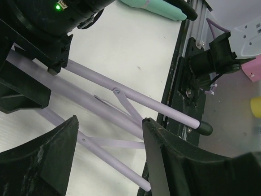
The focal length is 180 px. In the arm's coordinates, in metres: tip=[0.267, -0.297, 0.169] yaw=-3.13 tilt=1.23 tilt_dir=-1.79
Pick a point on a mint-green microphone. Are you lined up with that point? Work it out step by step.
Mint-green microphone: pixel (153, 1)
Where the gripper would land if it went straight down: (62, 135)
Offset right in the picture ~ 0.174 m
Offset up in the picture ~ 0.318 m
Picture right, in the arm's axes = (cos(yaw), sin(yaw)) = (cos(-3.13), sin(-3.13)) = (-1.000, -0.012)
Picture up, in the arm's axes = (-sin(yaw), cos(yaw)) = (0.012, -1.000)
Move = offset right * picture right + offset up * picture up = 0.174 * (-1.000, -0.012) + 0.318 * (0.012, -1.000) = (-0.170, -0.320) m
Target = tip + move = (0.267, -0.297) + (-0.170, -0.320) = (0.097, -0.617) m
Distance to move = sqrt((-0.170)**2 + (-0.320)**2) = 0.362 m
Lined up (within 0.02 m)? 0.362 >= 0.02, so no
